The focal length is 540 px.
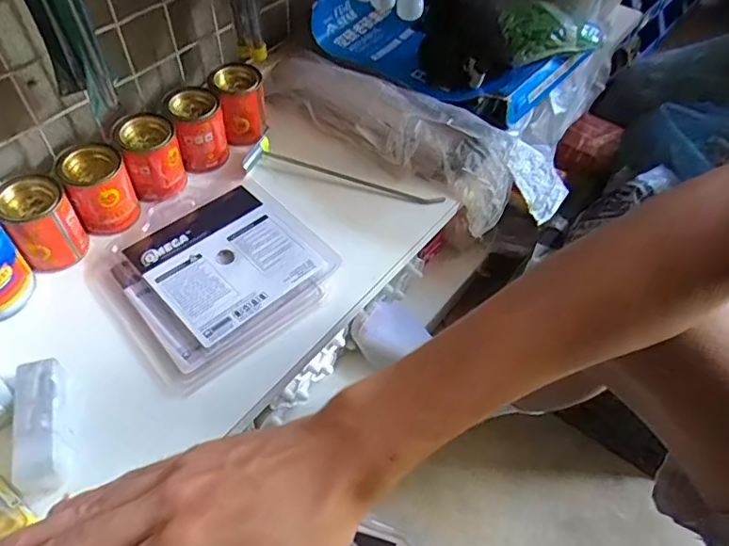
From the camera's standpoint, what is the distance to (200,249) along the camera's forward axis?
500 millimetres

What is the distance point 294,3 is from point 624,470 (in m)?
0.76

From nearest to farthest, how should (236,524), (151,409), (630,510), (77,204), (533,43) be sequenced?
(236,524) < (151,409) < (77,204) < (533,43) < (630,510)

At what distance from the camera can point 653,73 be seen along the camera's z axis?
3.496ft

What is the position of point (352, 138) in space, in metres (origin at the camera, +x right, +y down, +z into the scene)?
(-0.013, -0.148, 0.599)

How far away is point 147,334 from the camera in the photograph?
17.90 inches

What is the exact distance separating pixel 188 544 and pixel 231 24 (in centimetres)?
52.0

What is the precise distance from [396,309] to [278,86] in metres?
0.34

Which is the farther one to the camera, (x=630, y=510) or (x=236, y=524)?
(x=630, y=510)

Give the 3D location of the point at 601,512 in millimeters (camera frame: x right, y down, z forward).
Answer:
(317, 321, 729)

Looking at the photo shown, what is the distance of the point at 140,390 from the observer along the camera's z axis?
430 mm

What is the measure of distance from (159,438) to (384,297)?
42.4 centimetres

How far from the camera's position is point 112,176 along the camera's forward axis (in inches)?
19.05

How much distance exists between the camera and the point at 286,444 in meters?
0.27

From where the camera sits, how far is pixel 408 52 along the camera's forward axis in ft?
2.04

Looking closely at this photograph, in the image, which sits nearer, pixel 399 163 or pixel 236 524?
pixel 236 524

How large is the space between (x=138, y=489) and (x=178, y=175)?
0.36 m

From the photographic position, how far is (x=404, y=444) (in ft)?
0.85

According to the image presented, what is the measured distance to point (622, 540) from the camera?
2.323 ft

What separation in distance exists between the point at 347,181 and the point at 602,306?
1.146 ft

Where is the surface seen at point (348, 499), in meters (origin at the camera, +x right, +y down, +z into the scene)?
(-0.008, 0.104, 0.249)

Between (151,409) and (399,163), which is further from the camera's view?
(399,163)

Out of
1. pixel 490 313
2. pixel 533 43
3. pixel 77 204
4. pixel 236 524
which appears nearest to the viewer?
pixel 236 524
